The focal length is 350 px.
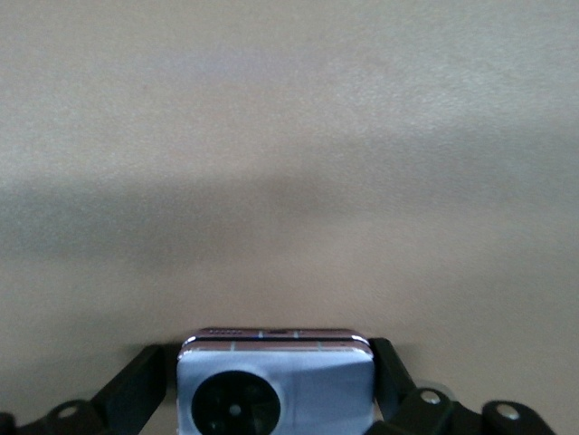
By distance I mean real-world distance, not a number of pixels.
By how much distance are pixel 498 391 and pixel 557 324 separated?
0.119 ft

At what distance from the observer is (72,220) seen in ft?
0.420

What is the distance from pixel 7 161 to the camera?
0.124m

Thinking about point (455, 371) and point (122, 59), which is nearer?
point (122, 59)

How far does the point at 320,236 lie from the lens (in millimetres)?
131

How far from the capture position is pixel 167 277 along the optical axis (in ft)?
0.434

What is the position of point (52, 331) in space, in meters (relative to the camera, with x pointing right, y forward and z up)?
(-0.093, 0.135, -0.044)

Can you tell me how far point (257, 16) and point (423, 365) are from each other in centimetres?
14.6

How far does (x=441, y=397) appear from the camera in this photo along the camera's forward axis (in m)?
0.102

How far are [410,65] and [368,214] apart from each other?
0.054 meters

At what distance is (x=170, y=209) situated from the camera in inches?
5.05

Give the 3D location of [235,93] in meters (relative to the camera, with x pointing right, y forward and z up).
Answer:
(-0.020, 0.122, 0.044)

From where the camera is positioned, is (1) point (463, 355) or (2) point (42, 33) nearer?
(2) point (42, 33)

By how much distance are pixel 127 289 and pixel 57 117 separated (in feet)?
0.218

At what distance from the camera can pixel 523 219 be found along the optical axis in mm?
133

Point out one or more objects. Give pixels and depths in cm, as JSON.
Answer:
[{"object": "pale-lavender flip phone", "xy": [276, 388], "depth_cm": 12.3}]

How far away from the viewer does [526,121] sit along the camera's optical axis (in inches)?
4.98
